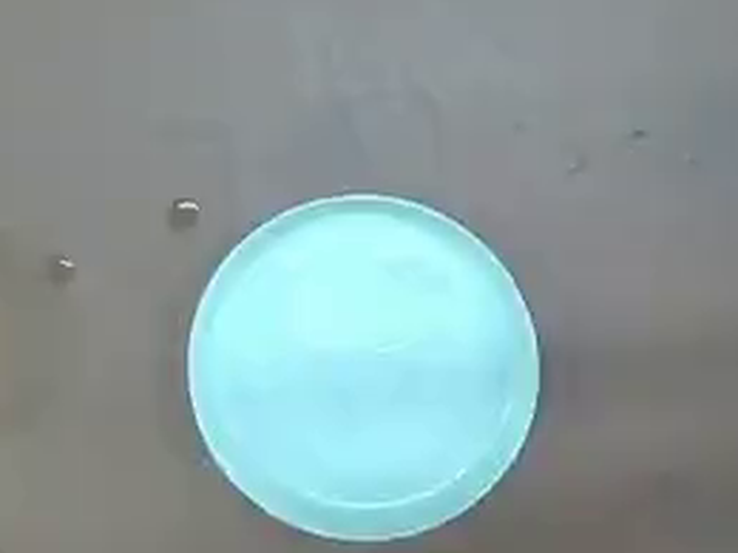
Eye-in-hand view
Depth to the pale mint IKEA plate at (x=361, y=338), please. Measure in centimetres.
58.7 cm.
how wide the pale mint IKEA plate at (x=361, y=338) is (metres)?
0.183 m.
